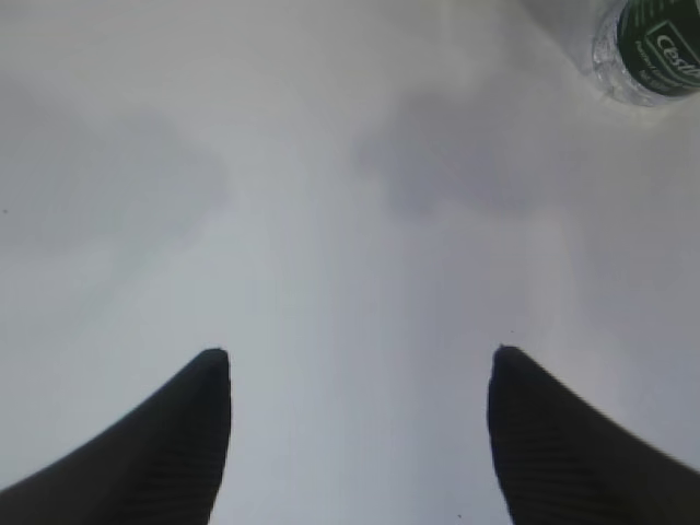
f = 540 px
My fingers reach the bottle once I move 5 inches right, 3 inches up and 6 inches forward.
